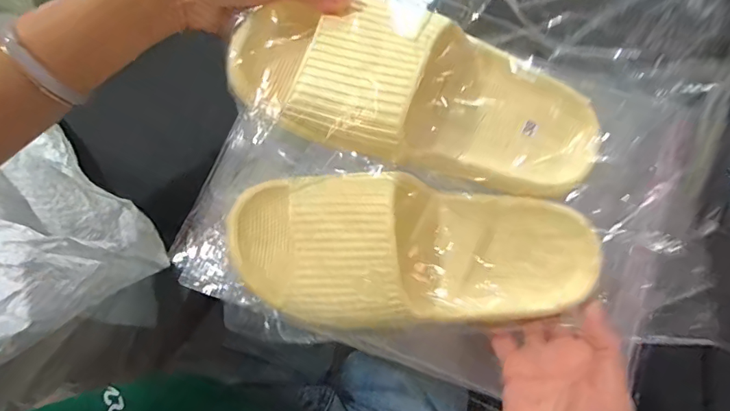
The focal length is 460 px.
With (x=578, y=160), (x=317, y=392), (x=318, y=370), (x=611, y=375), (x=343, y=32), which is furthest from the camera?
(x=318, y=370)

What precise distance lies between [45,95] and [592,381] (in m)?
0.37

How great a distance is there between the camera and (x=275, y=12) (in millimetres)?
297

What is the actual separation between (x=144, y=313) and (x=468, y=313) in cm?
40.8

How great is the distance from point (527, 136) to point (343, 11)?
152 mm

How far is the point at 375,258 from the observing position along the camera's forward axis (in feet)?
0.93

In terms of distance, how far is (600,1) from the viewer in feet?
0.89

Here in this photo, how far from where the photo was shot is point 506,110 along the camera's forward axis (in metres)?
0.32

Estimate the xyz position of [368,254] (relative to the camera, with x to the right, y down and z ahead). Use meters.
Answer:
(0.002, 0.031, 0.285)

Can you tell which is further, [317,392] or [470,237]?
[317,392]

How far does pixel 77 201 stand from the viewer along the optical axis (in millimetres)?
431

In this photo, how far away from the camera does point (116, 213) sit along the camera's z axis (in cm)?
44.2

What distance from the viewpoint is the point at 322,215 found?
0.978 feet

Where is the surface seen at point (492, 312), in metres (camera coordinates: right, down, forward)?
(0.087, 0.073, 0.316)

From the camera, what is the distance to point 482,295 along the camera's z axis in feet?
1.04

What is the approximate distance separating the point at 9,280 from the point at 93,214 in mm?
87

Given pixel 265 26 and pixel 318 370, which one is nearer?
pixel 265 26

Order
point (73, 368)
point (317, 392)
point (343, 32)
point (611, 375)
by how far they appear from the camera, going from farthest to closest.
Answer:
1. point (317, 392)
2. point (73, 368)
3. point (343, 32)
4. point (611, 375)

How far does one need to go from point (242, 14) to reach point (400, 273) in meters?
0.19

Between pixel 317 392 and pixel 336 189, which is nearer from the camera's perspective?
pixel 336 189

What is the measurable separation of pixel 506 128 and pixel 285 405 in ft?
1.21

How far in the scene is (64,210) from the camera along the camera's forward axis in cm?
41.9

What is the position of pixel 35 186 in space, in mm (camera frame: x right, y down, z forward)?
(-300, -17, 413)
